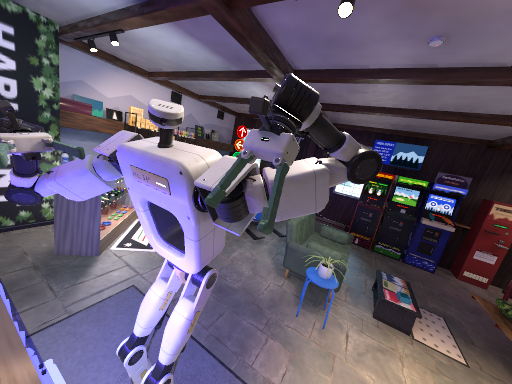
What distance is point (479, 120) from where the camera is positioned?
236.9cm

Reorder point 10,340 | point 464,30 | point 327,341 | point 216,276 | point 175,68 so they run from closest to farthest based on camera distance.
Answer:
point 10,340 → point 216,276 → point 464,30 → point 327,341 → point 175,68

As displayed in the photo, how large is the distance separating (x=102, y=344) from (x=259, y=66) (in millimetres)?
2975

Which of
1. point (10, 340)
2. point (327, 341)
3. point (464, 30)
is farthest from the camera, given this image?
point (327, 341)

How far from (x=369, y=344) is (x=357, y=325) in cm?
20.0

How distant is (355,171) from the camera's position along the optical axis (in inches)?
21.02

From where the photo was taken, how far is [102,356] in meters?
1.308

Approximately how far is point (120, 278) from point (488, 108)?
441.0 centimetres

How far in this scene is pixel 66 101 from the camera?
2643 mm

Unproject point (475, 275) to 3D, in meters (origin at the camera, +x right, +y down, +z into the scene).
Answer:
(3.841, 1.461, 3.412)

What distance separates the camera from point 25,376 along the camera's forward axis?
0.357 metres

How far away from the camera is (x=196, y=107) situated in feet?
15.546

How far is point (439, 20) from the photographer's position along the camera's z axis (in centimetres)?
117.1

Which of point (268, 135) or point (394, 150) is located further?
point (394, 150)

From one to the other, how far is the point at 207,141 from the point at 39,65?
9.996 ft

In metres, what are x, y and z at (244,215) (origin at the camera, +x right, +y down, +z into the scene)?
(-0.034, 0.069, 0.571)

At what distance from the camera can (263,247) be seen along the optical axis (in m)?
3.247

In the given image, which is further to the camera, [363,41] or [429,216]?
[429,216]

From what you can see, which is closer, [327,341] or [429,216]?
[327,341]

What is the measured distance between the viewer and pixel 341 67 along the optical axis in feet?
6.439

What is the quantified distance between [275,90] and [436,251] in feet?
15.297

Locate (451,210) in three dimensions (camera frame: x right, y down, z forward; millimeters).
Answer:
(3510, 332, 3500)

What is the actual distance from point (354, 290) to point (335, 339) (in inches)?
38.57
